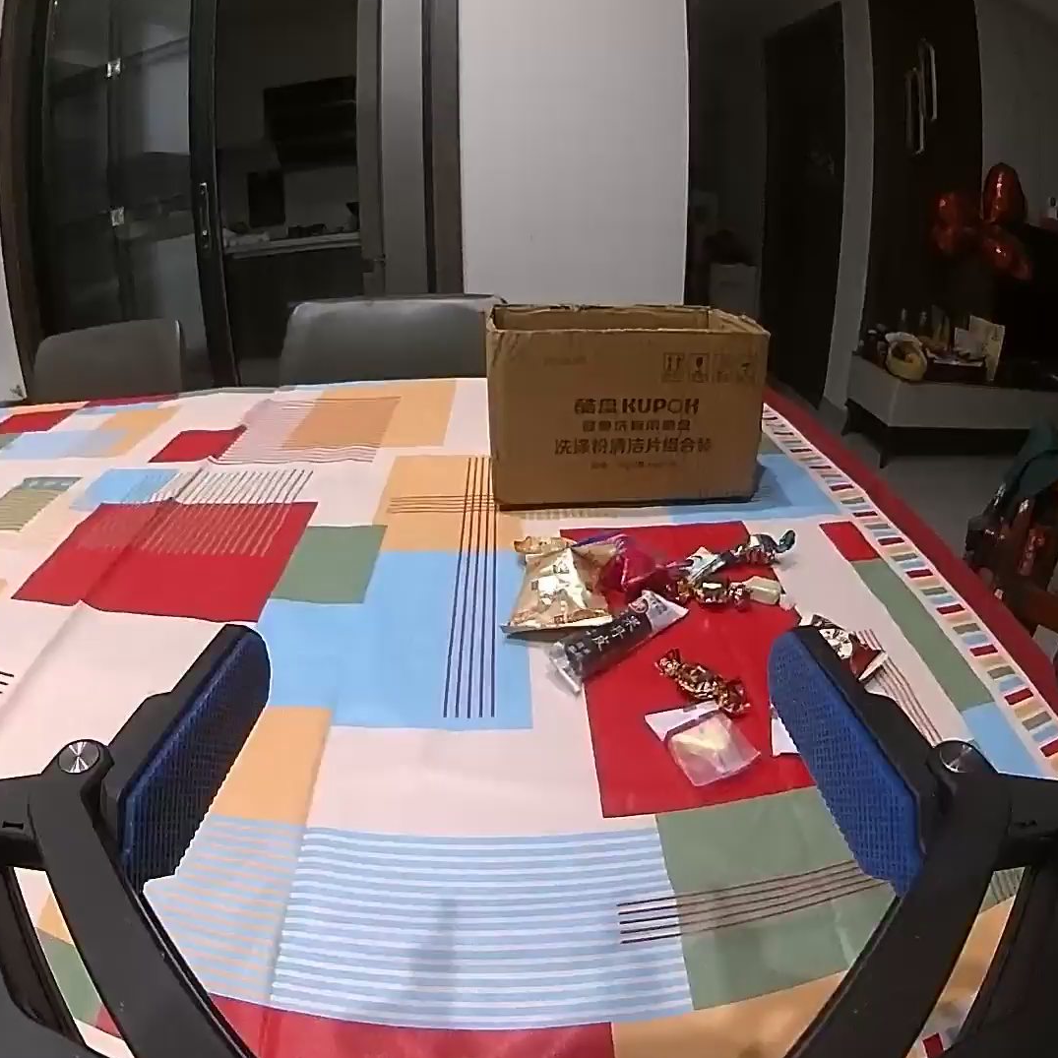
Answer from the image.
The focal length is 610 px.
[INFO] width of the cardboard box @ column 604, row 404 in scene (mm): 229
